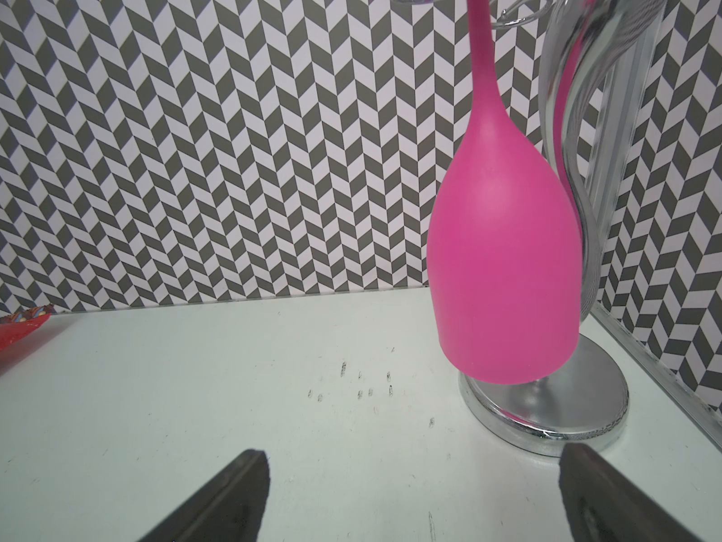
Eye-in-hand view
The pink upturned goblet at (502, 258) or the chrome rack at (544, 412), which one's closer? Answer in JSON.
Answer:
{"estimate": "pink upturned goblet"}
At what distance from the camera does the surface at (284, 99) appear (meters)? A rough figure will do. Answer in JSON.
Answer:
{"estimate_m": 0.41}
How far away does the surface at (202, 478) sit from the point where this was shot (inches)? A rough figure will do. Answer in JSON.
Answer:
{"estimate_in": 10}
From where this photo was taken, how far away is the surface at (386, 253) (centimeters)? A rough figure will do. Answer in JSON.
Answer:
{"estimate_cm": 48}
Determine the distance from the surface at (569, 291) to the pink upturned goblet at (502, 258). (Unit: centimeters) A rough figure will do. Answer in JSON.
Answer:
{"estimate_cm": 3}
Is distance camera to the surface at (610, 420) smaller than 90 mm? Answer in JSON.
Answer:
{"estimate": false}
